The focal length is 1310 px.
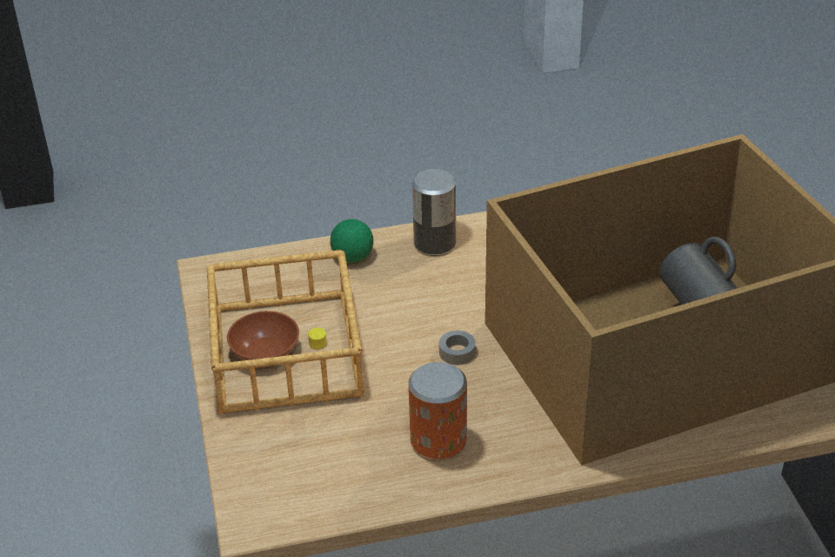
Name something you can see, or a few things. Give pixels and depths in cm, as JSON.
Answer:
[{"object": "cylinder", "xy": [317, 338], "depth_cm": 185.5}, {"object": "bowl", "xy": [263, 335], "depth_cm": 188.4}]

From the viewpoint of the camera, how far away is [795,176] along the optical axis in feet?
11.728

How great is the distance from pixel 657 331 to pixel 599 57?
8.636 ft

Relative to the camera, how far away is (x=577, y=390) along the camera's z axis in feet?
5.361

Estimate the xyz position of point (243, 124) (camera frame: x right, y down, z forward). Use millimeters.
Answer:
(-506, -447, 3832)

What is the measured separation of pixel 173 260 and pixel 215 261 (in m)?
1.352

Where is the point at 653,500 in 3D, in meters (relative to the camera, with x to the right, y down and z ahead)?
(0.484, 0.456, 2.695)

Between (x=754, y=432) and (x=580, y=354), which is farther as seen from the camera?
(x=754, y=432)

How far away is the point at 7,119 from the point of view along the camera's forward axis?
3365mm

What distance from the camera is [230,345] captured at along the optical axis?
1.828 metres

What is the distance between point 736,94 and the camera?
3906mm

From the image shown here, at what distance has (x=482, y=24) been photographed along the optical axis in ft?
14.003

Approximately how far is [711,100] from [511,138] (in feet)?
2.055

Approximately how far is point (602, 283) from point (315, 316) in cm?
42.4

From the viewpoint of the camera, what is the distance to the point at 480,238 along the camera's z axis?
205.8 centimetres

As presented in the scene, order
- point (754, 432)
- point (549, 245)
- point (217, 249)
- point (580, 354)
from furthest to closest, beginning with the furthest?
point (217, 249) → point (549, 245) → point (754, 432) → point (580, 354)

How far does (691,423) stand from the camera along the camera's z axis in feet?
5.654

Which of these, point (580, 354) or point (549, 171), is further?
point (549, 171)
